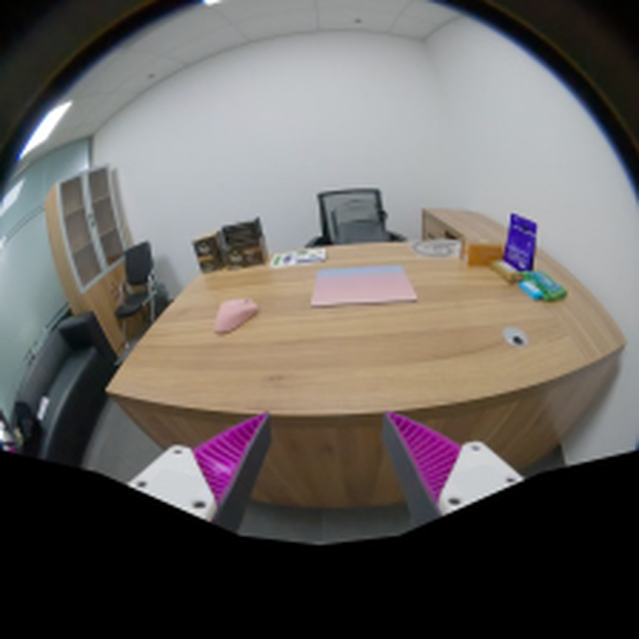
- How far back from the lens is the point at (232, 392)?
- 0.359 m.
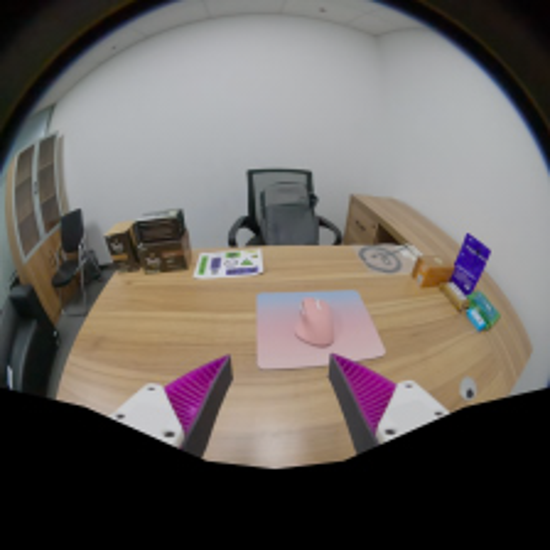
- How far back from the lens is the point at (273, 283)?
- 0.561 m.
